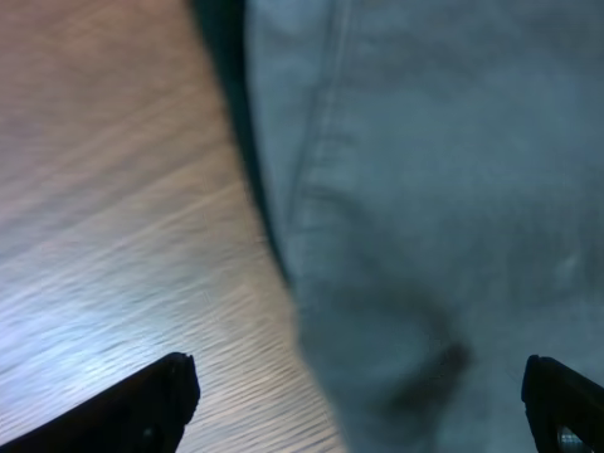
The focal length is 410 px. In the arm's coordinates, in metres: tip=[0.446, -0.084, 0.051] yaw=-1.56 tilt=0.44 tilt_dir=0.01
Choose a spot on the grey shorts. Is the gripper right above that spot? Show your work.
Grey shorts: pixel (529, 189)
Where the gripper would land: (359, 330)
Gap right in the picture ≈ 0.056 m
Gap up in the picture ≈ 0.048 m
Picture right, in the arm's axes = (cos(yaw), sin(yaw)) = (cos(-1.56), sin(-1.56)) = (0.011, -1.000)
Picture up, in the arm's axes = (-sin(yaw), cos(yaw)) = (1.000, 0.011)
Move = gap right × picture right + gap up × picture up = 0.056 × (0.011, -1.000) + 0.048 × (1.000, 0.011) = (0.049, -0.055) m
Target = tip + move = (0.446, -0.084) + (0.049, -0.055) = (0.495, -0.139) m
Length of the move = √(0.049² + (-0.055)²) = 0.074 m
Lined up (within 0.02 m)? 0.074 ≥ 0.02, so no
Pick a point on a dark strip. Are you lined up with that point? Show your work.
Dark strip: pixel (233, 76)
Where the gripper would land: (359, 330)
Gap right in the picture ≈ -0.045 m
Gap up in the picture ≈ 0.088 m
Picture right, in the arm's axes = (cos(yaw), sin(yaw)) = (cos(-1.56), sin(-1.56)) = (0.011, -1.000)
Picture up, in the arm's axes = (-sin(yaw), cos(yaw)) = (1.000, 0.011)
Move = gap right × picture right + gap up × picture up = -0.045 × (0.011, -1.000) + 0.088 × (1.000, 0.011) = (0.088, 0.046) m
Target = tip + move = (0.446, -0.084) + (0.088, 0.046) = (0.534, -0.038) m
Length of the move = √(0.088² + 0.046²) = 0.099 m
Lined up (within 0.02 m)? 0.099 ≥ 0.02, so no
